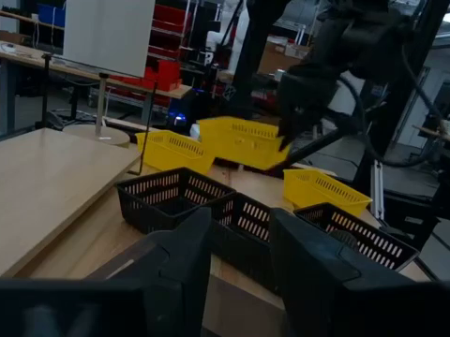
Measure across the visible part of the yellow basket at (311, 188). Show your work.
Physical size ~ 17.8 cm
Opposite edges: (284, 185), (369, 197)
Size in pixels = sqrt((369 - 284)**2 + (197 - 185)**2) = 86 px
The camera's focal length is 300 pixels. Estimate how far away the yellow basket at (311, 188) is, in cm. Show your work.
Distance = focal length * physical size / size in pixels = 300 * 17.8 / 86 = 62.1 cm
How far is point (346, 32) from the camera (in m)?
0.382
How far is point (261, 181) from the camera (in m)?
0.715
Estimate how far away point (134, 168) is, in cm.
61.1
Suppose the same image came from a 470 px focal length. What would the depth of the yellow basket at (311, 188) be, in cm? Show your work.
Distance = focal length * physical size / size in pixels = 470 * 17.8 / 86 = 97.3 cm
